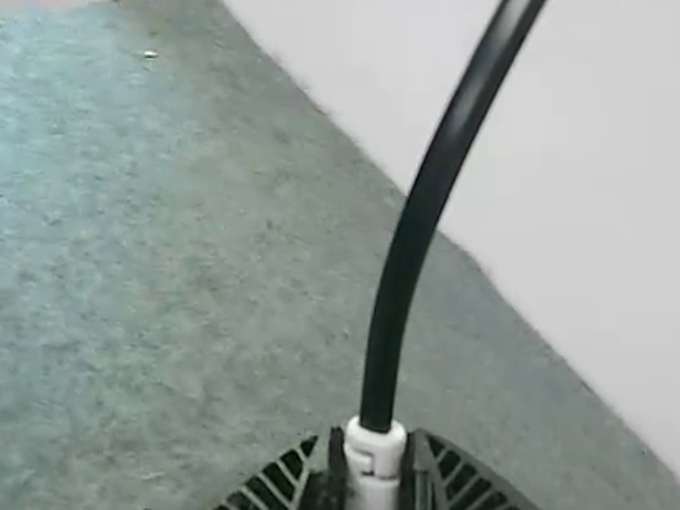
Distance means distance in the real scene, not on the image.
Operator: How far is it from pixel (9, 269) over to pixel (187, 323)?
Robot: 4.2 in
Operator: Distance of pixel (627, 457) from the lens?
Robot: 19.3 in
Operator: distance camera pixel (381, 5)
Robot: 22.7 in
